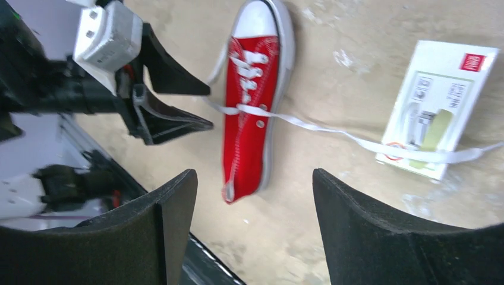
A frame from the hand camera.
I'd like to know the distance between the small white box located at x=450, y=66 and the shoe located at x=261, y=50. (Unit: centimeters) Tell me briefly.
approx 18.0 centimeters
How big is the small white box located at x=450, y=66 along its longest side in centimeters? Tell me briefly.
It's about 8.9 centimeters long.
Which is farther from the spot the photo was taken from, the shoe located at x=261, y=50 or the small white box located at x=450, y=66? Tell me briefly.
Farther: the shoe
